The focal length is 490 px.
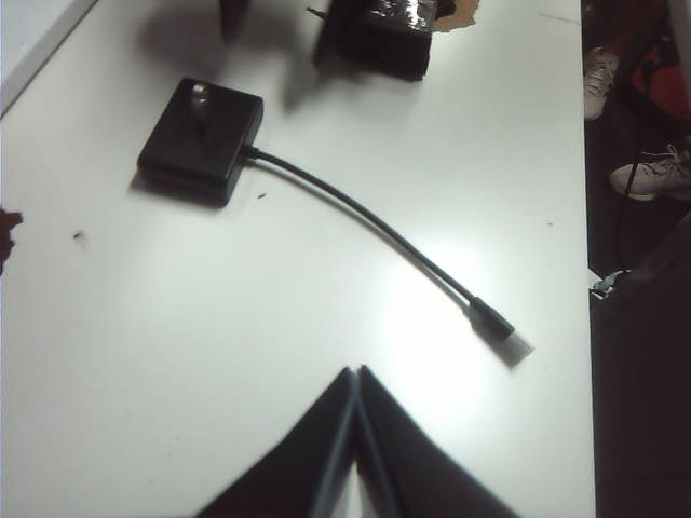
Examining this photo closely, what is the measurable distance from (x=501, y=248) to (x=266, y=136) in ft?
0.526

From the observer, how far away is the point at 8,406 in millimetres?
232

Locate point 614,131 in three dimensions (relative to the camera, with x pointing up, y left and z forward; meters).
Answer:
(0.343, -0.689, 1.305)

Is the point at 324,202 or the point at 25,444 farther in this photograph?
the point at 324,202

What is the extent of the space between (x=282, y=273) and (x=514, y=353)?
134 mm

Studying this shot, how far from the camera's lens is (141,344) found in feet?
0.823

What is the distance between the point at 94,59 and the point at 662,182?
1.219 meters

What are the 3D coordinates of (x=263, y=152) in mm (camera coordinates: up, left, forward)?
(64, 54, 291)

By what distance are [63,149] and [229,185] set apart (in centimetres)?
10.2

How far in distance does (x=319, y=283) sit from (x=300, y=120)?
11.3cm

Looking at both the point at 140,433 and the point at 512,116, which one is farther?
the point at 512,116

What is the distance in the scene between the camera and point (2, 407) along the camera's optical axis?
0.231 meters

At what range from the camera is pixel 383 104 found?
0.333m

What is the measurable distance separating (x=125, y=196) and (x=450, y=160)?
0.652 ft

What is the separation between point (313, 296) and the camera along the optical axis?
0.272 m

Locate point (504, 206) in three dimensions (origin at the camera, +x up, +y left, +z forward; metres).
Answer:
(0.034, -0.094, 0.309)

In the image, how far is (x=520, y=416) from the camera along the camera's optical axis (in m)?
0.249

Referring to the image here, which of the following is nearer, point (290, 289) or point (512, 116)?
point (290, 289)

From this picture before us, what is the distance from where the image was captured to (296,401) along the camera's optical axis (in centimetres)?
24.6

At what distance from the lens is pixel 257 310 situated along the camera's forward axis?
0.266 meters

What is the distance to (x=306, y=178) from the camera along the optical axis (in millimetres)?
292
